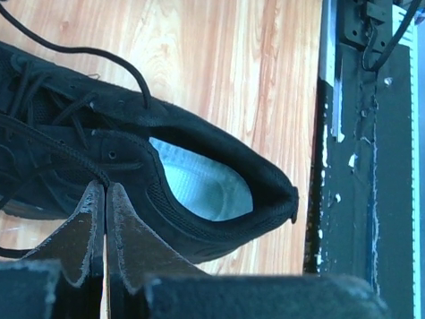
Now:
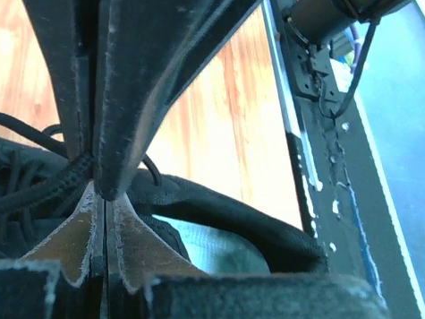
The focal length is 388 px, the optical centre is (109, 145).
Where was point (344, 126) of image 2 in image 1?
[387, 81]
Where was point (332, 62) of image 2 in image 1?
[394, 8]
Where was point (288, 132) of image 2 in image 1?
[321, 78]
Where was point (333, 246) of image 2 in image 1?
[338, 197]
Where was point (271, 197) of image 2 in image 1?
[284, 139]
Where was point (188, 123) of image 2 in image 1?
[213, 55]
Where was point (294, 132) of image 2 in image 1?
[328, 79]
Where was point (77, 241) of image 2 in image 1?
on the gripper
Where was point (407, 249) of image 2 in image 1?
[420, 213]
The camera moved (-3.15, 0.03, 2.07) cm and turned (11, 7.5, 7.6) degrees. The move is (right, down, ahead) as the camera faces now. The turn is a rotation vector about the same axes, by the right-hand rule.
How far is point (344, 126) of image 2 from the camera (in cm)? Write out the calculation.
In image 1: (387, 81)
Lens distortion: small
Corrected for the turn = (387, 81) rotated by (-11, -7.5, -7.6) degrees = (307, 128)
Parallax in x = 307 - 344 = -37 px
Pixels from centre = 307 - 109 = 198 px
Depth = (focal length · move right - pixels from centre · move ahead) / parallax = (388 · (-3.15) - 198 · 2.07) / (-37) = (-1222.2 - 409.86) / (-37) = -1632.06 / (-37) = 44.1 cm
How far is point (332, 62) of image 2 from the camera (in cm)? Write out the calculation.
In image 1: (394, 8)
Lens distortion: too large to triangulate
Estimated depth ≈ 48.7 cm
